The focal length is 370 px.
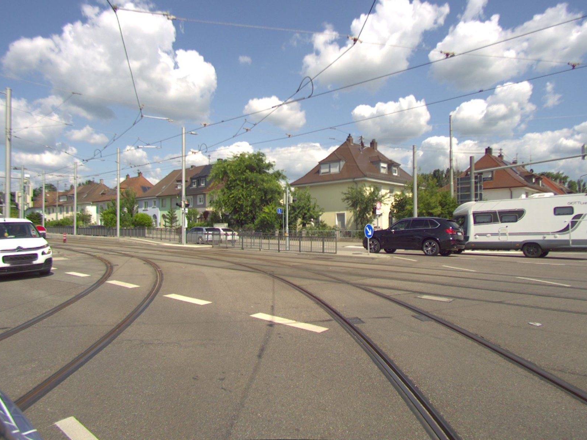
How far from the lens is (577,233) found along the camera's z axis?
52.6 feet

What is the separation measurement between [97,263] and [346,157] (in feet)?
99.9

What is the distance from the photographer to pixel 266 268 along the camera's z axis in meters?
11.9

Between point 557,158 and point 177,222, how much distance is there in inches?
1764

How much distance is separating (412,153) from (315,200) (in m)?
11.3

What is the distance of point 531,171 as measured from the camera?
60.5 metres

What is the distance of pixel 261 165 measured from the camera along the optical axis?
41827 millimetres

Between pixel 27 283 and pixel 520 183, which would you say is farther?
pixel 520 183

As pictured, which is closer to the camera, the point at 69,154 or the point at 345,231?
the point at 69,154

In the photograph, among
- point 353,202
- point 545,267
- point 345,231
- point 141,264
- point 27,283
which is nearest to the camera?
point 27,283

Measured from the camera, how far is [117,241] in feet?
101

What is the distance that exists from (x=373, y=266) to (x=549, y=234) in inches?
376

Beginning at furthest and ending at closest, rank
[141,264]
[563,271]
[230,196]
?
[230,196] → [141,264] → [563,271]

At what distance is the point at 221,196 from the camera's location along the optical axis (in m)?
41.7

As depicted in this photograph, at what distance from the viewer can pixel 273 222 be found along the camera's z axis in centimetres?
3752

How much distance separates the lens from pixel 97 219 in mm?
74907

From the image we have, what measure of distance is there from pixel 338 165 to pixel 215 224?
15864 mm

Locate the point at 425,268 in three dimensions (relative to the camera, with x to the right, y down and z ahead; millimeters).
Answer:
(4345, 1540, 12090)

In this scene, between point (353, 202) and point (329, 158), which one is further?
point (329, 158)

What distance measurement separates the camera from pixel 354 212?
33.4m

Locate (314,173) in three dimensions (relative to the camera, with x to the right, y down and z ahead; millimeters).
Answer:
(2413, -5181, 42048)

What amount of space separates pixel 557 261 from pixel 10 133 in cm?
2711

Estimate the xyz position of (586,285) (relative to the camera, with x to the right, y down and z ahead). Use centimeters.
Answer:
(679, 148, 855)
